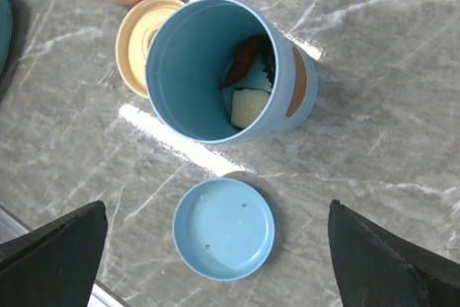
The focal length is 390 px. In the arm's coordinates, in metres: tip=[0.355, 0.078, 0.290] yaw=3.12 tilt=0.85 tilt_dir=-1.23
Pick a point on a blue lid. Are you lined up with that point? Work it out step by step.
Blue lid: at (224, 231)
Spot straight below the gripper: (326, 155)
Error right in the image: about -0.110 m
Error up in the image: about -0.089 m
Image right, in the arm's axes = (cos(yaw), sin(yaw)) = (cos(3.12), sin(3.12)) = (-1.000, 0.022)
Image up, in the arm's axes = (-sin(yaw), cos(yaw)) = (-0.022, -1.000)
Move = error right * image right + error up * image up = -0.110 * (-1.000, 0.022) + (-0.089) * (-0.022, -1.000) = (0.112, 0.087) m
Goal = tip + move = (0.355, 0.078) + (0.112, 0.087) = (0.467, 0.165) m
Distance to move = sqrt(0.112^2 + 0.087^2) = 0.142 m
Lined up (within 0.02 m)? 0.142 >= 0.02, so no
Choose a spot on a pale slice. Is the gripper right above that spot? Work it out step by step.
Pale slice: at (248, 101)
Spot straight below the gripper: (326, 155)
Error right in the image: about -0.076 m
Error up in the image: about 0.056 m
Image right, in the arm's axes = (cos(yaw), sin(yaw)) = (cos(3.12), sin(3.12)) = (-1.000, 0.022)
Image up, in the arm's axes = (-sin(yaw), cos(yaw)) = (-0.022, -1.000)
Move = error right * image right + error up * image up = -0.076 * (-1.000, 0.022) + 0.056 * (-0.022, -1.000) = (0.075, -0.058) m
Goal = tip + move = (0.355, 0.078) + (0.075, -0.058) = (0.430, 0.020) m
Distance to move = sqrt(0.075^2 + (-0.058)^2) = 0.095 m
Lined up (within 0.02 m)? 0.095 >= 0.02, so no
